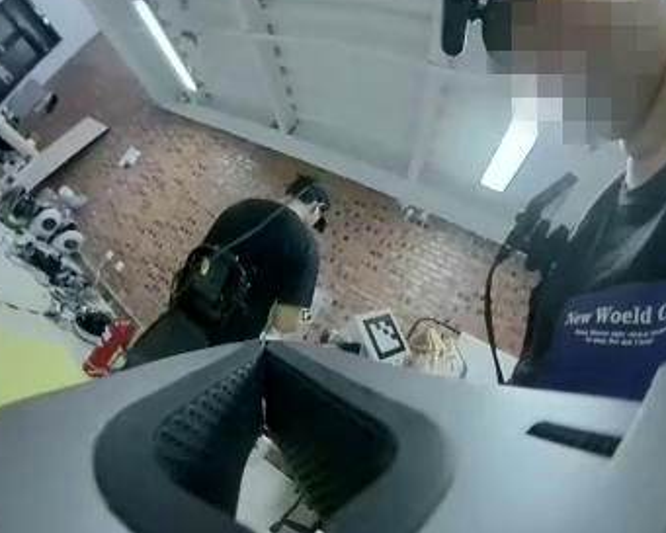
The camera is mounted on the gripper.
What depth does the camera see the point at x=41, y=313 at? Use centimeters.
141.1 centimeters
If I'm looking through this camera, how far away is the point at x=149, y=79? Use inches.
109.8 inches
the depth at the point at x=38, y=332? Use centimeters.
124.3 centimeters
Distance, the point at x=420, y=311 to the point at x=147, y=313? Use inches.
93.5 inches
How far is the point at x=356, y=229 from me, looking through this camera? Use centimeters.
256.7 centimeters
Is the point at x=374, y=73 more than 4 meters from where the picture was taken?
no
